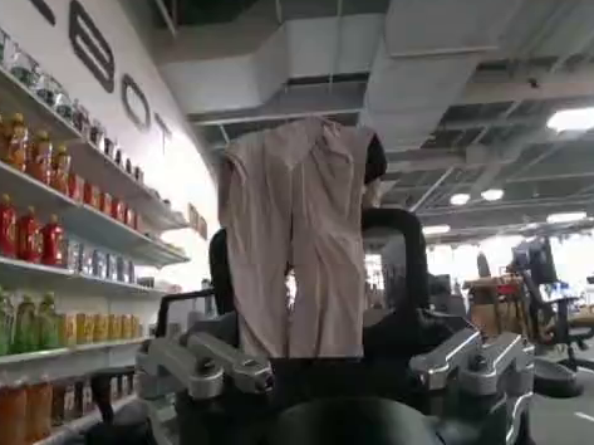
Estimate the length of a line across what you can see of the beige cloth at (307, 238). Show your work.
Physical span ≈ 25.4 cm
Opposite edges: (227, 234), (362, 241)
Span in pixels = √((362 - 227)² + (241 - 234)²) = 135 px
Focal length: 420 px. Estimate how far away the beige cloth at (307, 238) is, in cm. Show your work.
Depth = focal length × physical span / span in pixels = 420 × 25.4 / 135 = 79.0 cm
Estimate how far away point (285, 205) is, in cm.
81.2
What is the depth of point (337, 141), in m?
0.840
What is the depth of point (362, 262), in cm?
78.8
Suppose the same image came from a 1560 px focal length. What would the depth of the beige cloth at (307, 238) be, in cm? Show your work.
Depth = focal length × physical span / span in pixels = 1560 × 25.4 / 135 = 293.5 cm
